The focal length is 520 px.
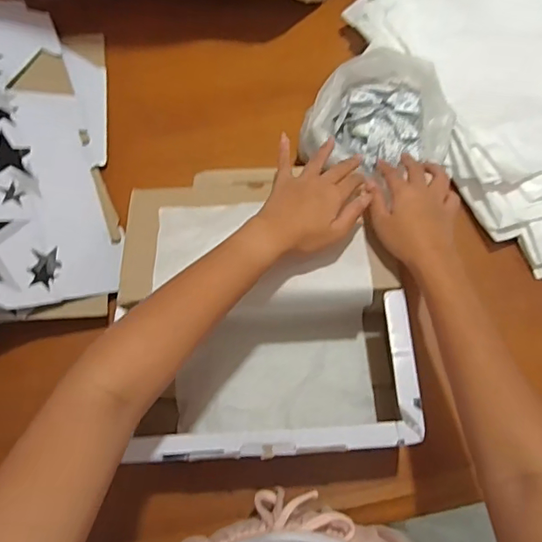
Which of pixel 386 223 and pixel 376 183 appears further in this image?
pixel 376 183

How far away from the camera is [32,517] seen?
0.269 meters

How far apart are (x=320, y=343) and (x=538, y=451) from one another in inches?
10.53

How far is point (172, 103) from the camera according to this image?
2.323 feet

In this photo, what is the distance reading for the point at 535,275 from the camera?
61.4cm

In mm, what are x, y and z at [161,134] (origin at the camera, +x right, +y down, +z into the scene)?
(-145, -181, 690)

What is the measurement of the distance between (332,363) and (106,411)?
0.972ft

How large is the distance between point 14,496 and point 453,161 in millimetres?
566

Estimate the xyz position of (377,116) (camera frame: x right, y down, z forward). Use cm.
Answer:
(12.3, -17.9, 59.7)

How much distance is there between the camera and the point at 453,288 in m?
0.444

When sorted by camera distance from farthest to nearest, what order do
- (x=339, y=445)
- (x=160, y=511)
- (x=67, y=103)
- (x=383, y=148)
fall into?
(x=67, y=103), (x=383, y=148), (x=160, y=511), (x=339, y=445)

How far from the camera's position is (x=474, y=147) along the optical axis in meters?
0.615

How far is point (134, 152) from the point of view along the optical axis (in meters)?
0.674

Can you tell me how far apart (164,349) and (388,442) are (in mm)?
223

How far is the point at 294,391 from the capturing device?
56.7cm

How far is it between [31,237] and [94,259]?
0.069 meters

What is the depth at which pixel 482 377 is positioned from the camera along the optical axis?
0.407 metres

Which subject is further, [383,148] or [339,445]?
[383,148]

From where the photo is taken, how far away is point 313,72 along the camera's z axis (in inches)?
28.52

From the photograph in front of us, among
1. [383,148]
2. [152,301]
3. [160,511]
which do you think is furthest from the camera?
[383,148]

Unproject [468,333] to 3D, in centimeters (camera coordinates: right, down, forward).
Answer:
(16.3, 5.1, 42.6)

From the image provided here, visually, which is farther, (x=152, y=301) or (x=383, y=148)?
(x=383, y=148)

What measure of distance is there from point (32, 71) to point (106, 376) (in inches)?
19.06
